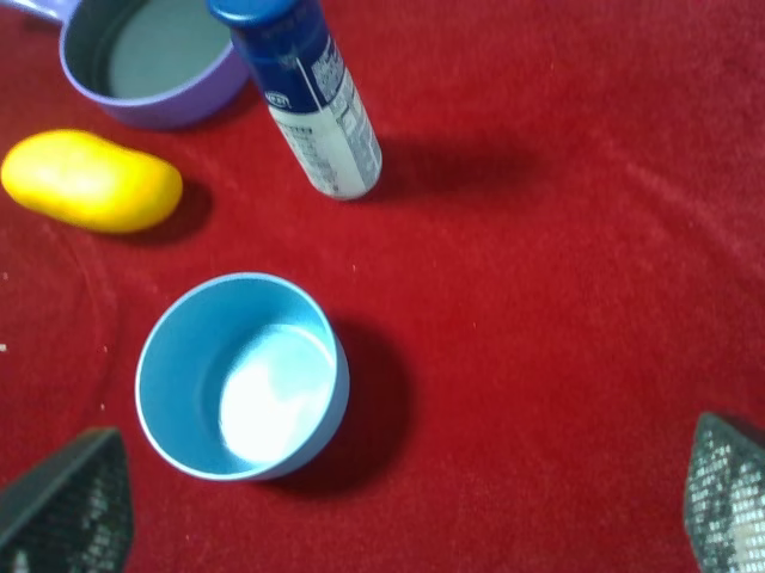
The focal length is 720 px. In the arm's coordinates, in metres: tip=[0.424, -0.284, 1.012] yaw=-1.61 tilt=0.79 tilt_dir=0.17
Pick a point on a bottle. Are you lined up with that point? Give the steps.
Bottle: pixel (282, 36)
Going straight down, the gripper lands at: (501, 543)
Offset right in the picture ≈ -0.076 m
Offset up in the picture ≈ 0.216 m
Picture right, in the arm's axes = (cos(yaw), sin(yaw)) = (cos(-1.61), sin(-1.61)) = (-0.039, -0.999)
Picture up, in the arm's axes = (-sin(yaw), cos(yaw)) = (0.999, -0.039)
Move = offset right × picture right + offset up × picture up = -0.076 × (-0.039, -0.999) + 0.216 × (0.999, -0.039) = (0.219, 0.067) m
Target = tip + move = (0.424, -0.284) + (0.219, 0.067) = (0.643, -0.217) m
Length of the move = √(0.219² + 0.067²) = 0.229 m
Lined up (within 0.02 m)? 0.229 ≥ 0.02, so no
